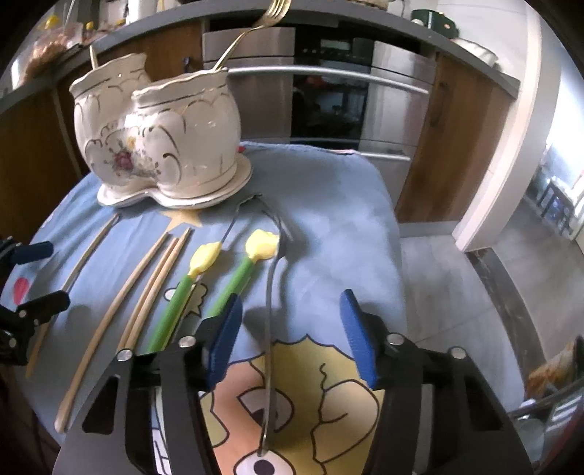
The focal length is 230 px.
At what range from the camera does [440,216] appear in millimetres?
812

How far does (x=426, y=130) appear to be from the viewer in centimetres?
52.6

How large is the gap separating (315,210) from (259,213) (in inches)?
1.89

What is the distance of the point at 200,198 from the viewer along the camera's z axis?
0.559 ft

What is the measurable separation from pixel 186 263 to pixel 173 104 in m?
0.114

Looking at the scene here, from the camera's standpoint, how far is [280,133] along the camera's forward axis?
0.515 meters

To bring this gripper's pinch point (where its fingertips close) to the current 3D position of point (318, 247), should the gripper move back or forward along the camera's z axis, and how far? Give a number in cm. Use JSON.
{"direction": "forward", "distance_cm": 3.5}

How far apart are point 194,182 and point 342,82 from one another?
0.466 meters

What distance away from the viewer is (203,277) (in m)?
0.143

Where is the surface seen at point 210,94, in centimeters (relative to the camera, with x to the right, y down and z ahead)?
(-5.7, -10.3, 12.5)

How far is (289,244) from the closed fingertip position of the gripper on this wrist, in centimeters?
5.1

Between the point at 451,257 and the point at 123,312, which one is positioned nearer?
the point at 123,312

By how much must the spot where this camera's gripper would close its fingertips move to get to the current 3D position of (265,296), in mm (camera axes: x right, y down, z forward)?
(-18, -3, 7)

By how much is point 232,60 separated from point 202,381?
543mm

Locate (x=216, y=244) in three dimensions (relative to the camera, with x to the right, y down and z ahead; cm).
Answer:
(-5.3, 0.2, 15.2)

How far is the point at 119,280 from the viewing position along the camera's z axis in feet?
0.442

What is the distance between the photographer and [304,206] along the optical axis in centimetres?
19.6

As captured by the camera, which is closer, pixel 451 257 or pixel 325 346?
pixel 325 346

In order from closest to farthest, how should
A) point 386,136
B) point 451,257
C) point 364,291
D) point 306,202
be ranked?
point 364,291, point 306,202, point 386,136, point 451,257

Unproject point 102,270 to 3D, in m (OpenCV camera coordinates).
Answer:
(-0.161, 0.024, 0.138)

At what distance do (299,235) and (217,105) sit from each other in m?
0.117

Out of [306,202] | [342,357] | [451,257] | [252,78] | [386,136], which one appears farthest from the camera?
[451,257]

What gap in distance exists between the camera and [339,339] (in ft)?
0.386

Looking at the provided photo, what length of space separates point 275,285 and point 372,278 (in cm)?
6.6

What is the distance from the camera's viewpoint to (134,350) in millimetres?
102

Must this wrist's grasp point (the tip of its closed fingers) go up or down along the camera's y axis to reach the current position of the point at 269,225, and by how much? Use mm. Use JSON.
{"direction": "up", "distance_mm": 49}

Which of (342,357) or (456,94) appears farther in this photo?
(456,94)
